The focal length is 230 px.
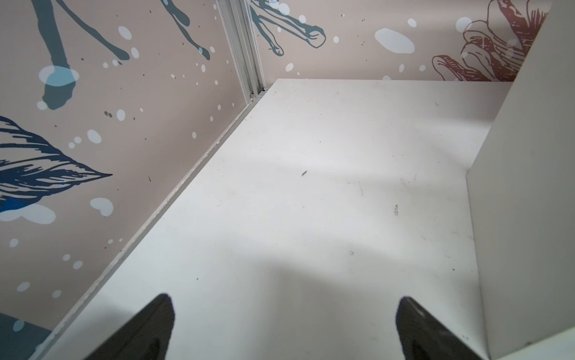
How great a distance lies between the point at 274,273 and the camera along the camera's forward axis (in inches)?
7.57

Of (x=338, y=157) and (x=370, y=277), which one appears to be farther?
(x=338, y=157)

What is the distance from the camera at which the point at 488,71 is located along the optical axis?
344 millimetres

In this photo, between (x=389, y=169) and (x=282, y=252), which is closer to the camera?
(x=282, y=252)

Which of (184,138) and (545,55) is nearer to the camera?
(545,55)

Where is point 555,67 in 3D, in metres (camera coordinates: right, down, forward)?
(0.143, -0.056, 0.121)

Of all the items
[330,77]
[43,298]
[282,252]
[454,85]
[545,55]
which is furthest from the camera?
[330,77]

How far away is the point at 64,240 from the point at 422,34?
20.79 inches

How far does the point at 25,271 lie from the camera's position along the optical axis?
21.5 centimetres

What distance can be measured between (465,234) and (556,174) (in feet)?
0.306

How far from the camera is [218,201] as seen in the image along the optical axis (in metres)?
0.259

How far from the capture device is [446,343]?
2.76 inches

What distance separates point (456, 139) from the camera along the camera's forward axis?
26.0cm

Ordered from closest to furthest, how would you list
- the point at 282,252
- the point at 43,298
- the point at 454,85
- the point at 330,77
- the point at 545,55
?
the point at 545,55, the point at 282,252, the point at 43,298, the point at 454,85, the point at 330,77

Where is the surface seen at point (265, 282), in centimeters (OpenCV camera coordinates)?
(-1.8, 7.9, 18.9)

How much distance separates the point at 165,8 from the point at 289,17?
0.200m

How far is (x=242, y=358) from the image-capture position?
157mm

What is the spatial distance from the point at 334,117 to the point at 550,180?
0.243 metres

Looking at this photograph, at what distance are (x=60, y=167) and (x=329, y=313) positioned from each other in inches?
11.19

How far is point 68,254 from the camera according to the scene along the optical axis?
0.243m

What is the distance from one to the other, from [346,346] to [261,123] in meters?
0.284

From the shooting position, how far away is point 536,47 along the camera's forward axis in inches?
5.58

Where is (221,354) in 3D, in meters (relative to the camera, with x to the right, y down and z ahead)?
(-0.046, 0.114, 0.161)
